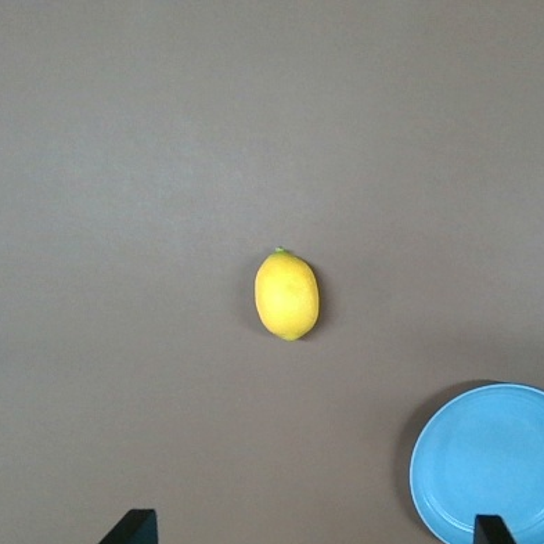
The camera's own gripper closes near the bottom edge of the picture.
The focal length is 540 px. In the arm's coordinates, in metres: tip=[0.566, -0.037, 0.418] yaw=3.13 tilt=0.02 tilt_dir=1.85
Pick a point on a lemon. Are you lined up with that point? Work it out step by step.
Lemon: at (285, 287)
Spot straight below the gripper: (339, 354)
Offset right in the picture ≈ -0.049 m
Offset up in the picture ≈ 0.074 m
Picture right, in the arm's axes = (cos(yaw), sin(yaw)) = (cos(3.13), sin(3.13)) = (-1.000, 0.012)
Picture up, in the arm's axes = (-sin(yaw), cos(yaw)) = (-0.012, -1.000)
Move = offset right × picture right + offset up × picture up = -0.049 × (-1.000, 0.012) + 0.074 × (-0.012, -1.000) = (0.048, -0.075) m
Target = tip + move = (0.566, -0.037) + (0.048, -0.075) = (0.614, -0.112) m
Length of the move = √(0.048² + (-0.075)²) = 0.089 m
Lined up (within 0.02 m)? 0.089 ≥ 0.02, so no
